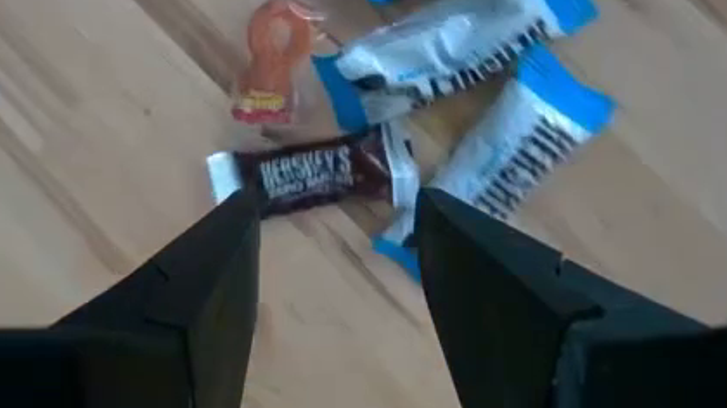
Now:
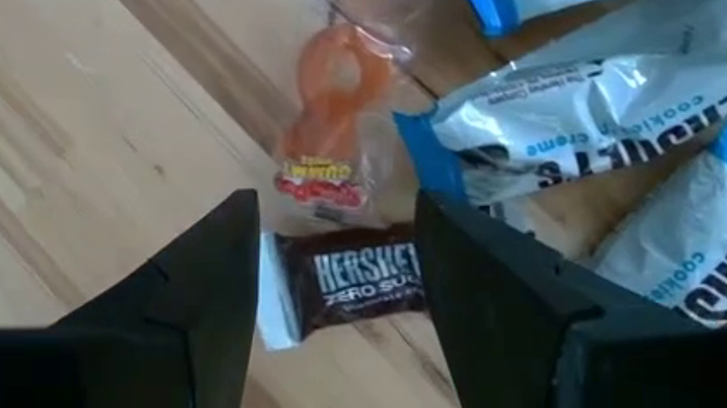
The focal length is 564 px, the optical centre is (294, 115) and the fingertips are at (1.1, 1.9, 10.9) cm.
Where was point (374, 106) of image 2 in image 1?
[300, 54]
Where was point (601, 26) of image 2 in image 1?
out of view
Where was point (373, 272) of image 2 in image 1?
[301, 171]
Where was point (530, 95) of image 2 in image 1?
[399, 41]
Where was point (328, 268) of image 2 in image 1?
[269, 170]
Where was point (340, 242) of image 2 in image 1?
[278, 153]
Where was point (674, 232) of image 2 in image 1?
[493, 131]
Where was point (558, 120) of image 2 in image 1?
[417, 56]
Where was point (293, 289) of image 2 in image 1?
[246, 191]
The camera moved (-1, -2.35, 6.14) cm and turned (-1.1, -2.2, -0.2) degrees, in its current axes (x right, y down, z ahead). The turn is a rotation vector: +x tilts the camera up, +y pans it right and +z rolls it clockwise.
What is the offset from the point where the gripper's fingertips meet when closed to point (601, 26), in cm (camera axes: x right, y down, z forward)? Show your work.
Same point in image 1: out of view, so can't triangulate
Depth ≈ 12.3 cm
Right of the camera = (x - centre x) * depth / focal length = (601 - 294) * 12.3 / 564 = 6.7 cm
Down from the camera = (y - centre y) * depth / focal length = (26 - 115) * 12.3 / 564 = -1.9 cm
From the fingertips = (right, down, depth) - fingertips = (6.7, -1.9, 12.3) - (1.1, 1.9, 10.9) = (5.6, -3.8, 1.4) cm
Between the fingers? no
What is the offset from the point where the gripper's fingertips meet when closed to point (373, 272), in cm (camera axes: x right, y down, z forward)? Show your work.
Same point in image 1: (301, 171)
Lens distortion: small
Corrected for the turn = (301, 171) rotated by (1.1, 2.2, 0.2) degrees = (322, 160)
Disparity in y = 160 - 272 = -112 px
Pixels from centre = 160 - 115 = 45 px
Depth = (focal length * move down - pixels from centre * move ahead) / disparity = (564 * (-2.35) - 45 * 6.14) / (-112) = (-1325.4 - 276.3) / (-112) = -1601.7 / (-112) = 14.3 cm
Right of the camera = (x - centre x) * depth / focal length = (373 - 294) * 14.3 / 564 = 2.0 cm
Down from the camera = (y - centre y) * depth / focal length = (272 - 115) * 14.3 / 564 = 4.0 cm
From the fingertips = (right, down, depth) - fingertips = (2.0, 4.0, 14.3) - (1.1, 1.9, 10.9) = (0.9, 2.1, 3.4) cm
Between the fingers? no
